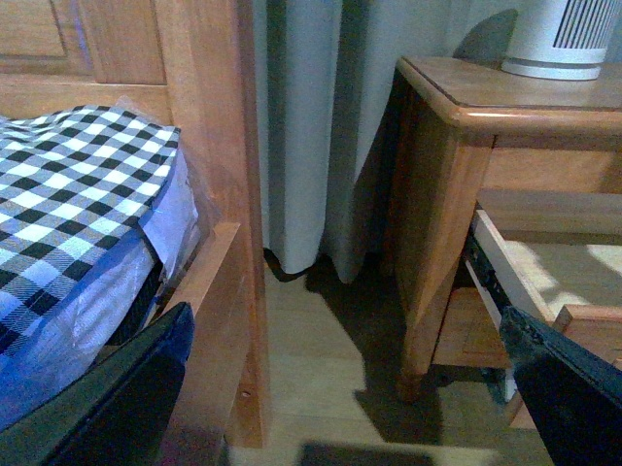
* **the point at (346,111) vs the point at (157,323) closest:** the point at (157,323)
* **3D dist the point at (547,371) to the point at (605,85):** 57.6 cm
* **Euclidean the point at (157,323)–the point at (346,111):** 71.0 cm
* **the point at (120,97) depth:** 32.1 cm
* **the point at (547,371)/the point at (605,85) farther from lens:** the point at (605,85)
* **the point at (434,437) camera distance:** 60.4 cm
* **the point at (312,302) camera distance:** 88.0 cm
